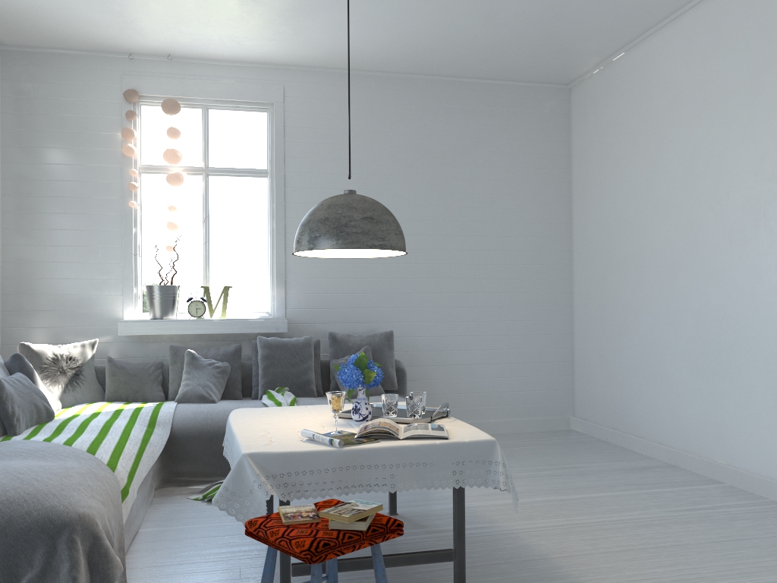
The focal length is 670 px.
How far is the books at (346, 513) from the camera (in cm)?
234.8
